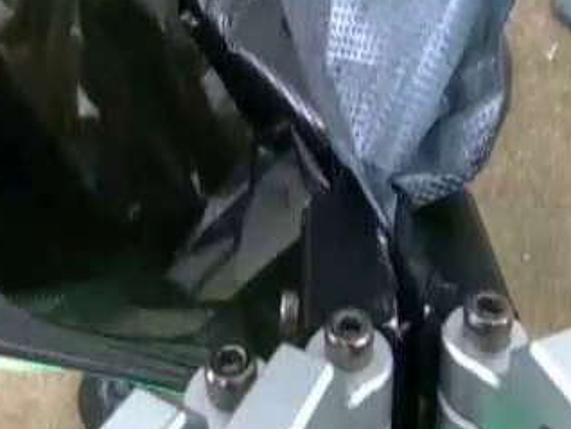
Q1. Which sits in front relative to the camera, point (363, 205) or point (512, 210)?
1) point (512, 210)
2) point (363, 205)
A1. 2)

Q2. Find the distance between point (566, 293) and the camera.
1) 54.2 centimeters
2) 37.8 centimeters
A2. 2)

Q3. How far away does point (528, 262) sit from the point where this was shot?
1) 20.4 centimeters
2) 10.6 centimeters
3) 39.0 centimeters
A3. 3)

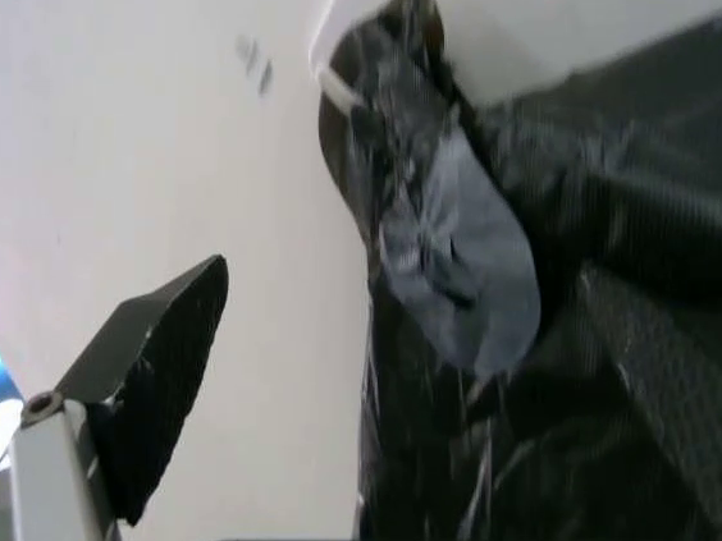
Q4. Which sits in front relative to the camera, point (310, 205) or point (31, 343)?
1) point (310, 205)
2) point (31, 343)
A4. 1)

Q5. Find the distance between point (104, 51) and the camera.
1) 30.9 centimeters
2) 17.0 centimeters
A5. 1)

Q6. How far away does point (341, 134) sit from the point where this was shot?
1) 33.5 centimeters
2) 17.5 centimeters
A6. 2)

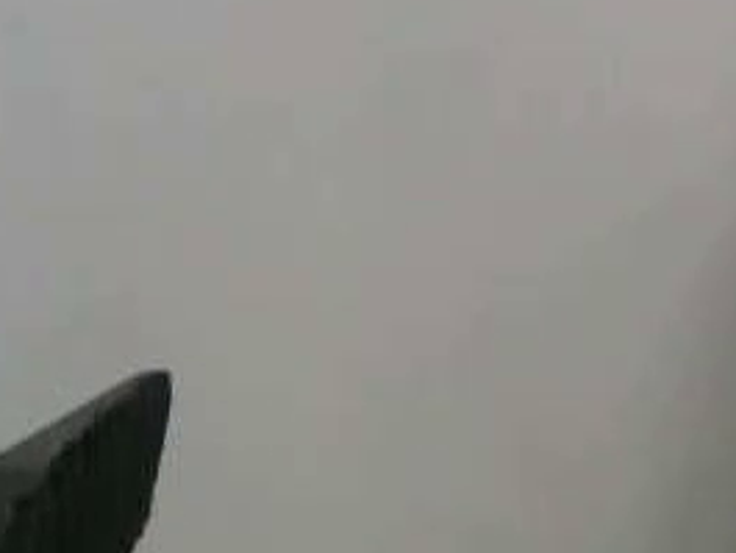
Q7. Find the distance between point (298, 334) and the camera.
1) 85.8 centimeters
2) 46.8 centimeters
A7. 2)

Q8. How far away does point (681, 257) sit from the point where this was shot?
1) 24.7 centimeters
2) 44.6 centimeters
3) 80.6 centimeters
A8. 2)

